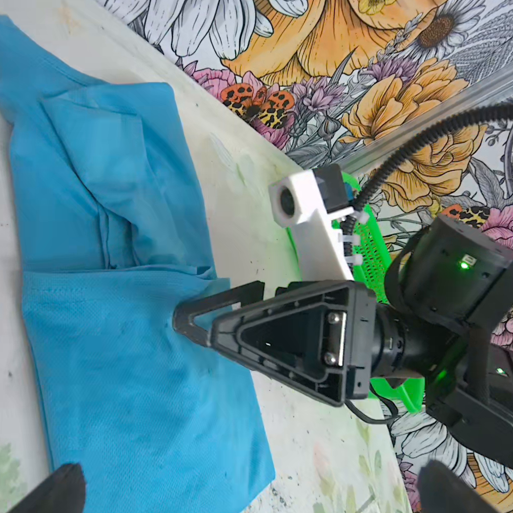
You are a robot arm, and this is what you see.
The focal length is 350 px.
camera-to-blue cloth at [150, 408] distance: 233 mm.
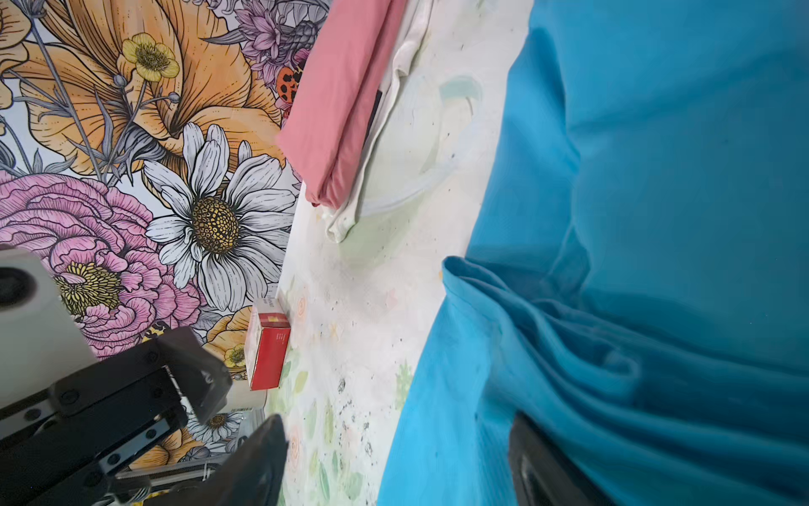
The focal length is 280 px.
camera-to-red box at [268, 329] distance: 450 mm.
